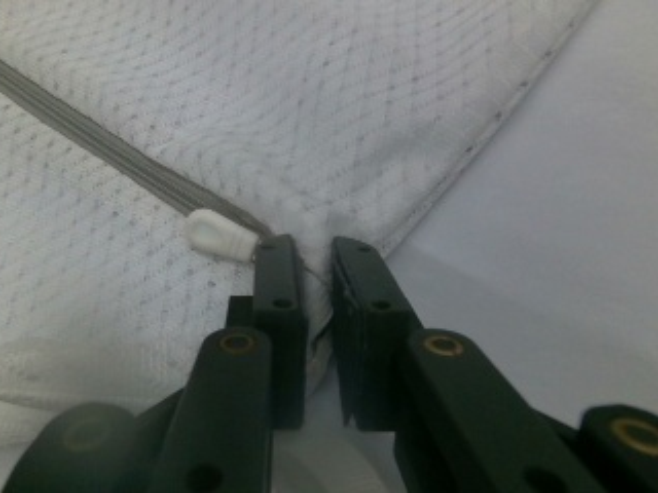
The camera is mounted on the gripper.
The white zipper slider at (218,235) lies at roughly 3.9in from the camera.
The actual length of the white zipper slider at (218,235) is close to 0.7in.
